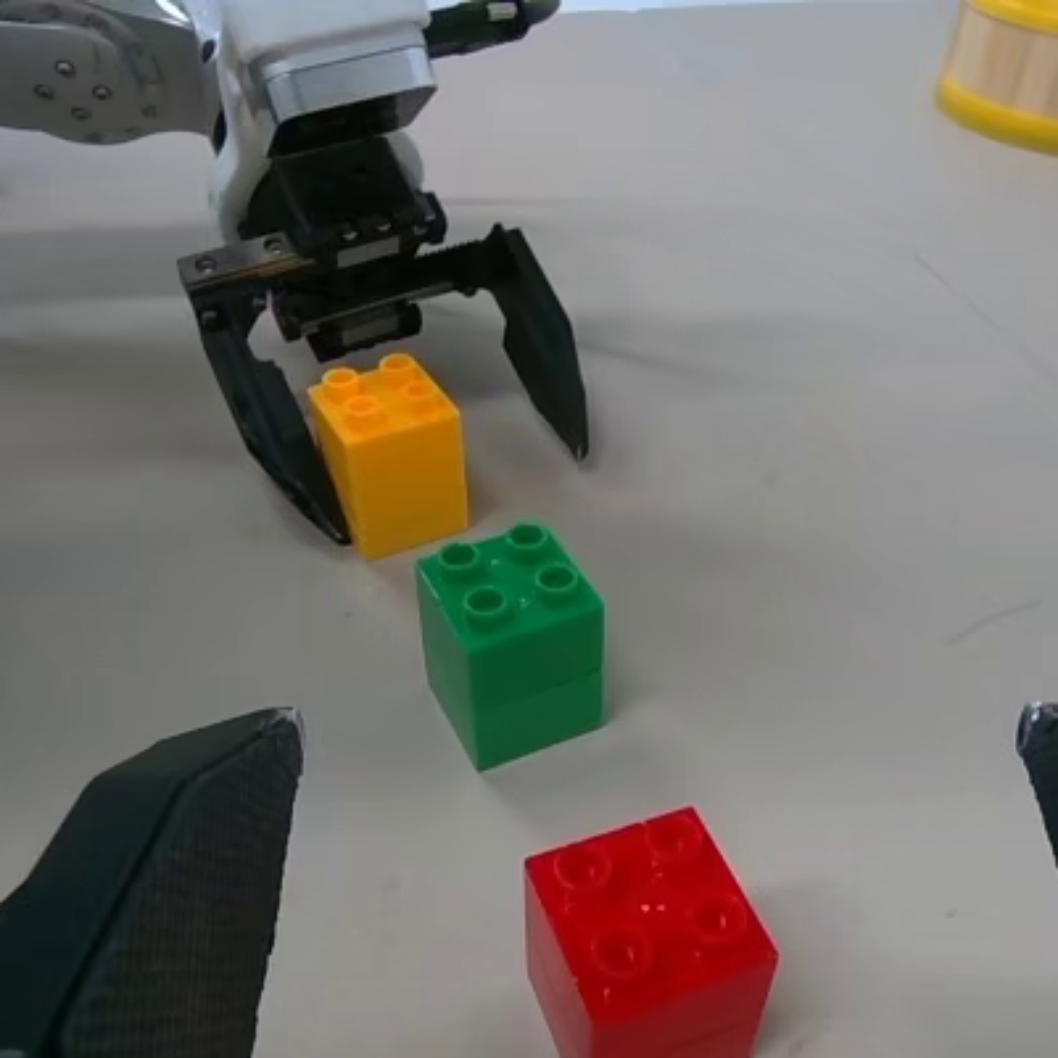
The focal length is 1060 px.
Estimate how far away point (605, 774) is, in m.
0.24
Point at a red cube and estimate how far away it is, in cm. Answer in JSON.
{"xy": [650, 956], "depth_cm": 16.1}
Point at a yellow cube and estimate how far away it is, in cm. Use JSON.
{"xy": [386, 423], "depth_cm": 26.9}
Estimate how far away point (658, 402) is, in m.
0.35
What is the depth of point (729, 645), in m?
0.27
